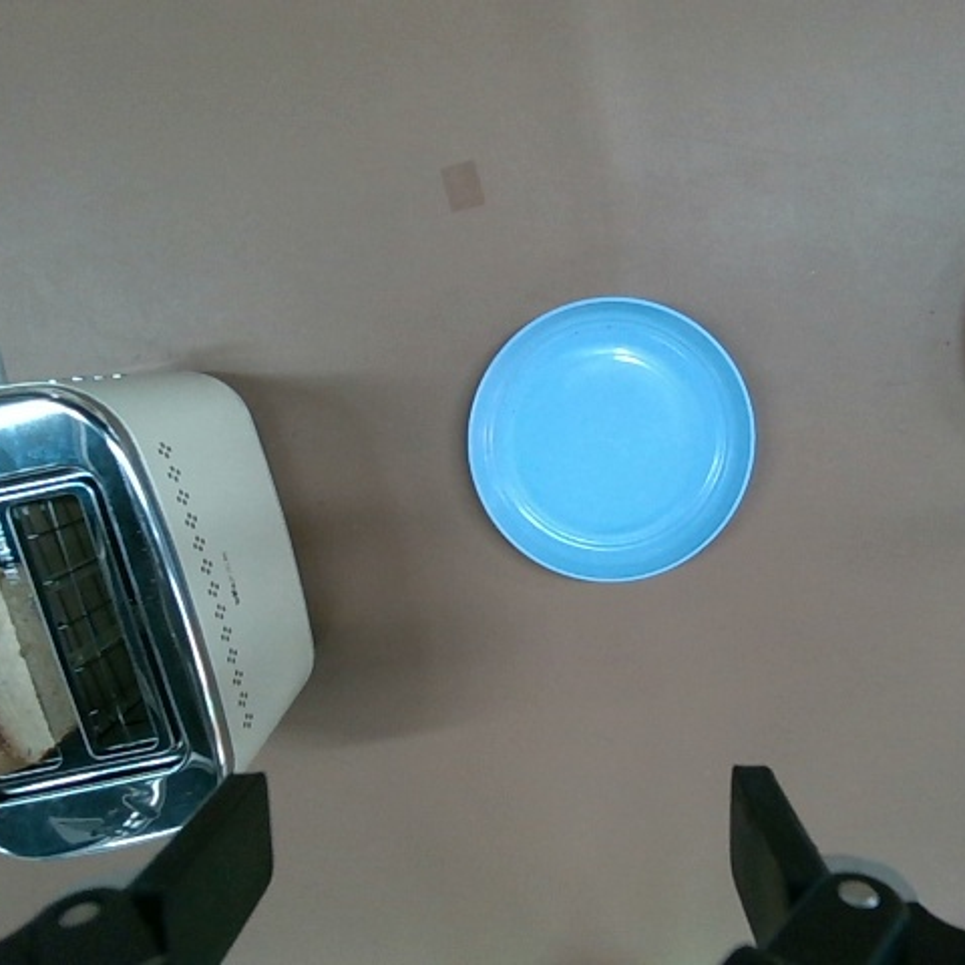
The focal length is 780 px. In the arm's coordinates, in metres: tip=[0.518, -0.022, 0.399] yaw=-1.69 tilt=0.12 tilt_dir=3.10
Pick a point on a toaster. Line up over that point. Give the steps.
Toaster: at (208, 543)
Where the gripper would land: (535, 465)
Gap right in the picture ≈ -0.179 m
Gap up in the picture ≈ -0.017 m
Picture right, in the arm's axes = (cos(yaw), sin(yaw)) = (cos(-1.69), sin(-1.69)) = (-0.119, -0.993)
Picture up, in the arm's axes = (-sin(yaw), cos(yaw)) = (0.993, -0.119)
Move = gap right × picture right + gap up × picture up = -0.179 × (-0.119, -0.993) + (-0.017) × (0.993, -0.119) = (0.004, 0.180) m
Goal = tip + move = (0.518, -0.022) + (0.004, 0.180) = (0.522, 0.158) m
Distance to move = √(0.004² + 0.180²) = 0.180 m
Lined up before moving (within 0.02 m)? 0.180 ≥ 0.02, so no
